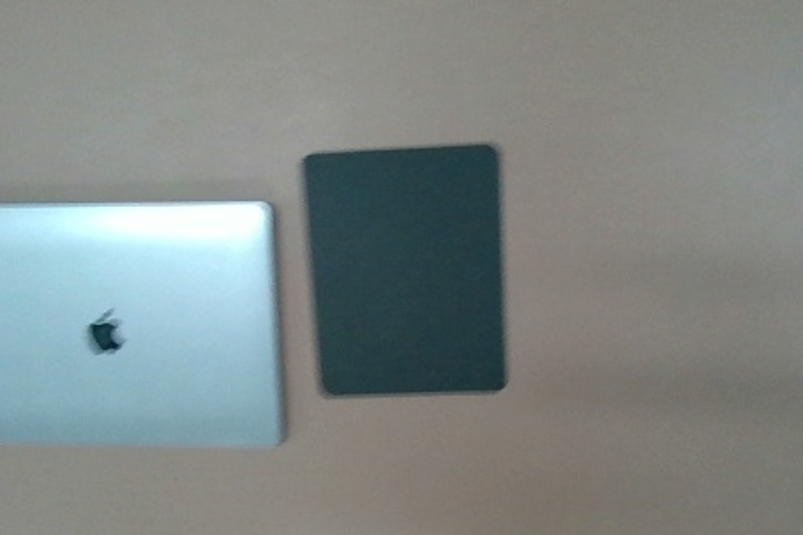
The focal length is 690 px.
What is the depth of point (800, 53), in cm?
53.0
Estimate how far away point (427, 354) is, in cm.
59.2
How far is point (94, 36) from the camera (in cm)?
55.1
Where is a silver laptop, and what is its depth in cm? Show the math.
Position in the image: (94, 324)
Edges: (99, 205), (102, 444)
Apparent size = √((102 − 99)² + (444 − 205)²) = 239 px
Actual size ≈ 21.4 cm
Distance from the camera = focal length × actual size ÷ apparent size = 690 × 21.4 ÷ 239 = 61.8 cm
